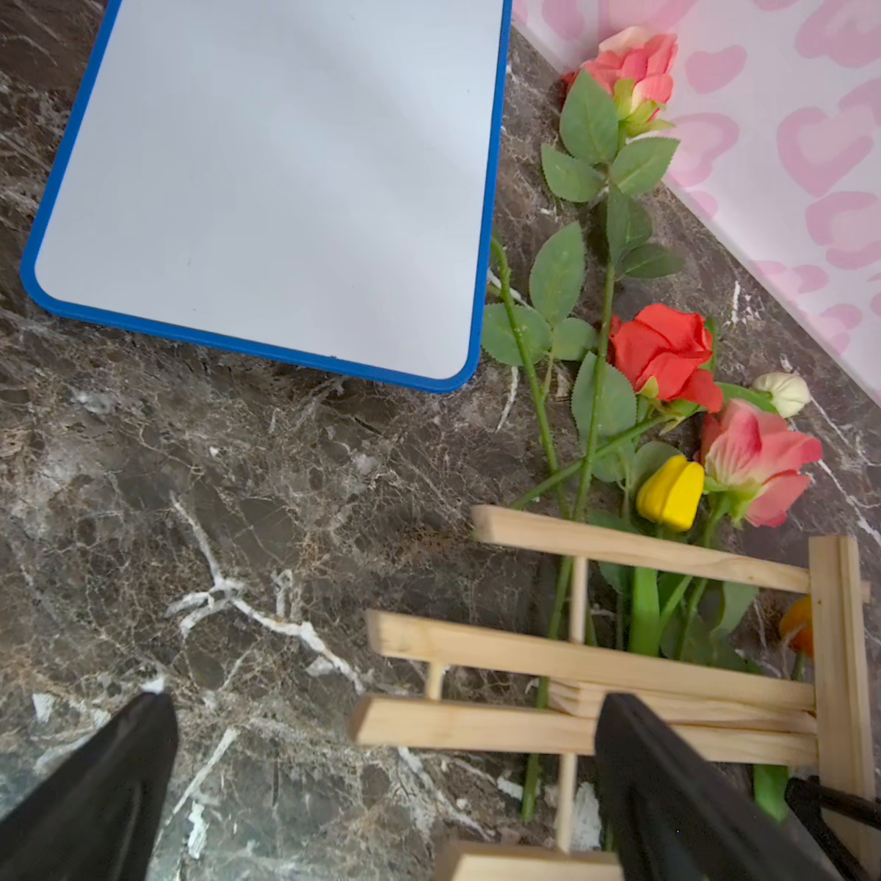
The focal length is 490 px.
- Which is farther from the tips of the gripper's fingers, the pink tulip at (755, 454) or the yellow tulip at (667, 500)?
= pink tulip
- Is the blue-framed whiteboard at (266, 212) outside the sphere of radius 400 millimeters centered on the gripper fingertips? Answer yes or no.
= no
